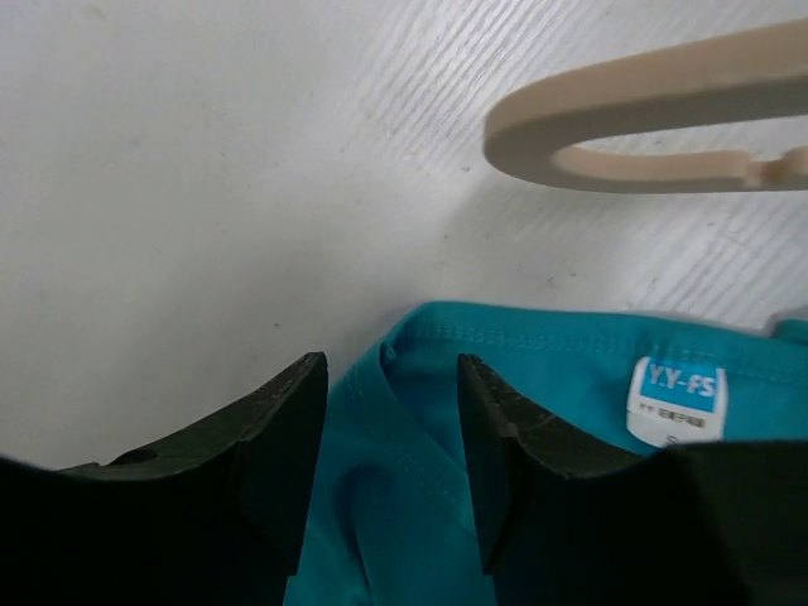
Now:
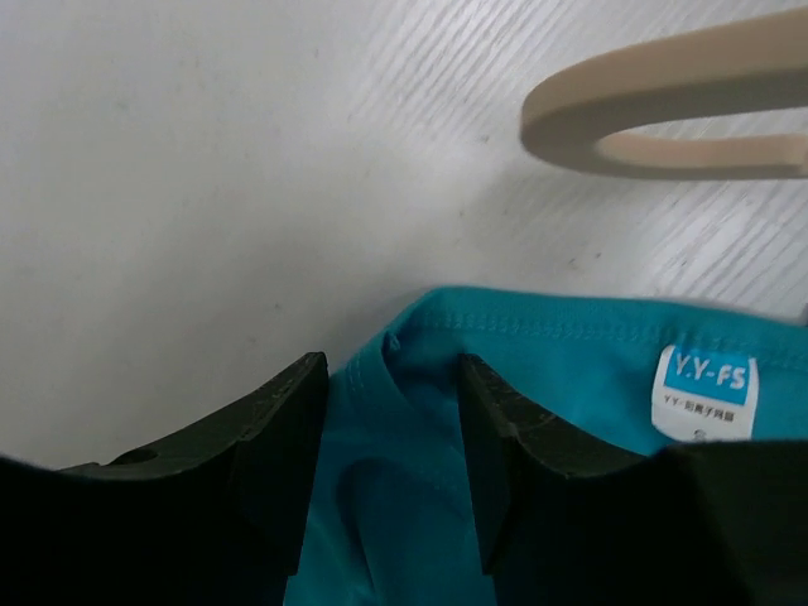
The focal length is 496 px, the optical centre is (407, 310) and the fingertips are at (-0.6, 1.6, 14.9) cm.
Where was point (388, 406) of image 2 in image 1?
[382, 414]
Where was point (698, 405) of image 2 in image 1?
[671, 413]
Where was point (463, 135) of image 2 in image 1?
[447, 166]
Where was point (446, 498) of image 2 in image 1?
[440, 502]
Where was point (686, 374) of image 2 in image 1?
[660, 383]
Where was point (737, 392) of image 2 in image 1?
[707, 399]
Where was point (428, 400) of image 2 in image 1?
[423, 409]
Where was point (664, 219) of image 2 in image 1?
[635, 239]
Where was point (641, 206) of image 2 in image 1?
[613, 227]
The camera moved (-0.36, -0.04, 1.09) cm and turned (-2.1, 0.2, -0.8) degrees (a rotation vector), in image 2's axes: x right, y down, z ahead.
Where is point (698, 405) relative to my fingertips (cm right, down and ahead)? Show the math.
Same point in image 1: (671, 413)
Lens distortion: small
Corrected for the turn = (671, 413) rotated by (2.1, -0.2, 0.8) degrees = (666, 398)
Disparity in x = 666 - 698 = -32 px
Pixels from centre = 666 - 407 = 259 px
Depth = (focal length * move right - pixels from centre * move ahead) / disparity = (496 * (-0.36) - 259 * 1.09) / (-32) = (-178.56 - 282.31) / (-32) = -460.87 / (-32) = 14.4 cm
Right of the camera: about 8.6 cm
Down from the camera: about 2.8 cm
From the fingertips = (right, down, depth) - fingertips = (8.6, 2.8, 14.4) - (-0.6, 1.6, 14.9) = (9.2, 1.2, -0.5) cm
Between the fingers? no
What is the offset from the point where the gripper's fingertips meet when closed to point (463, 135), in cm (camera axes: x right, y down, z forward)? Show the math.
Same point in image 1: (447, 166)
Lens distortion: small
Corrected for the turn = (447, 166) rotated by (2.1, -0.2, 0.8) degrees = (448, 147)
Disparity in x = 448 - 463 = -15 px
Pixels from centre = 448 - 407 = 41 px
Depth = (focal length * move right - pixels from centre * move ahead) / disparity = (496 * (-0.36) - 41 * 1.09) / (-15) = (-178.56 - 44.69) / (-15) = -223.25 / (-15) = 14.9 cm
Right of the camera = (x - centre x) * depth / focal length = (463 - 407) * 14.9 / 496 = 1.7 cm
Down from the camera = (y - centre y) * depth / focal length = (135 - 310) * 14.9 / 496 = -5.3 cm
From the fingertips = (right, down, depth) - fingertips = (1.7, -5.3, 14.9) - (-0.6, 1.6, 14.9) = (2.3, -6.9, 0.0) cm
Between the fingers? no
